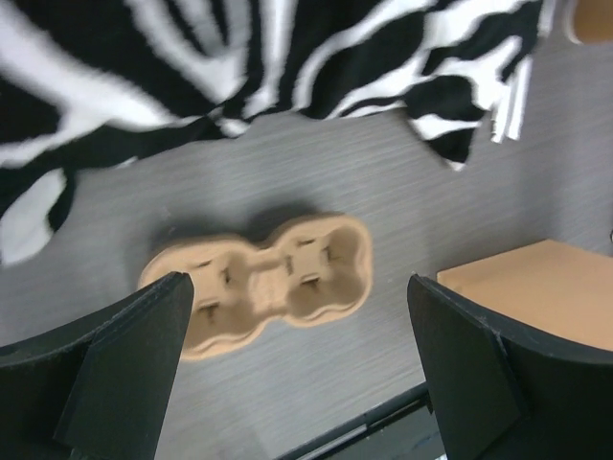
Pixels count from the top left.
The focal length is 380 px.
From the viewpoint of this photo, the spot at 215,220 is 38 cm away.
The estimated depth of the spot at 320,77 from the camera is 27 cm.
In this image, the depth of the spot at 116,148 is roughly 24 cm.
Of the two, the spot at 420,165 and the spot at 445,322, the one nearest the camera is the spot at 445,322.
